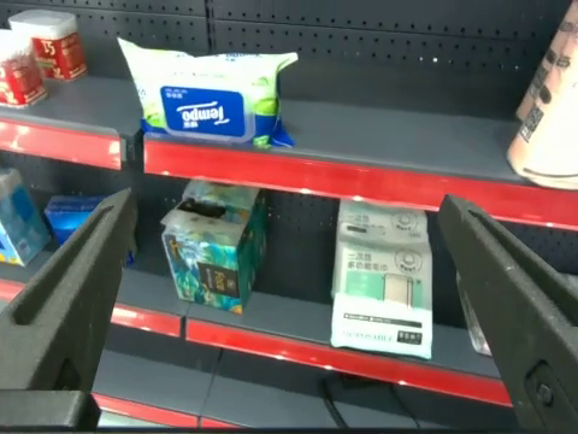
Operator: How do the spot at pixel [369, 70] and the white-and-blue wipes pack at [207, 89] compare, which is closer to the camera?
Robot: white-and-blue wipes pack at [207, 89]
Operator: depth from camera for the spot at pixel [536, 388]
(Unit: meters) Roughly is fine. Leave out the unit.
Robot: 0.08
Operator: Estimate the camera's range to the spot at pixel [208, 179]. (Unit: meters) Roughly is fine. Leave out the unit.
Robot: 0.47
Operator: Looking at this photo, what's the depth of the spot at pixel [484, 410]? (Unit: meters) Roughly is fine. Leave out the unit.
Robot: 1.03
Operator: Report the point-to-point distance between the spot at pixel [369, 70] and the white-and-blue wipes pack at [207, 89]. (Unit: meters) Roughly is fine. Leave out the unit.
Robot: 0.33
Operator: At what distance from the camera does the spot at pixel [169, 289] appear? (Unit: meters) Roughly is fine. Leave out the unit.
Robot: 0.77
